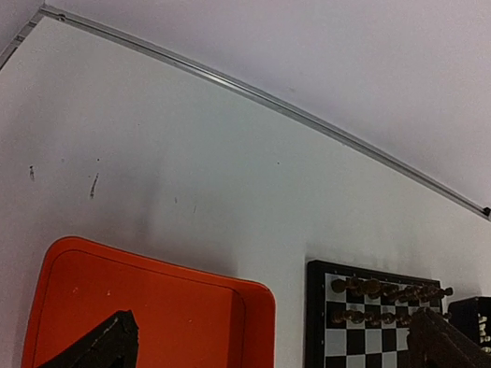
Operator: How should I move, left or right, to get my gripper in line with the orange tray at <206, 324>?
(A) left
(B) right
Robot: (A)
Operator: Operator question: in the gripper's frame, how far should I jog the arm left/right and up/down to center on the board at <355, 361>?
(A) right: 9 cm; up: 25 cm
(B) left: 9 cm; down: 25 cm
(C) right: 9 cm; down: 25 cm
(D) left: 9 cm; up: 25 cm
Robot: (C)
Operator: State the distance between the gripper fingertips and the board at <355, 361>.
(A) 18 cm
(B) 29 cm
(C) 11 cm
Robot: (B)
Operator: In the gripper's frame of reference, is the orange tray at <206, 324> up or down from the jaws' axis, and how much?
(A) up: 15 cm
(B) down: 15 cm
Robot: (B)
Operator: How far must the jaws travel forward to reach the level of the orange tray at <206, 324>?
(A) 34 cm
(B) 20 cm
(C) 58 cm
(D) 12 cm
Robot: (D)
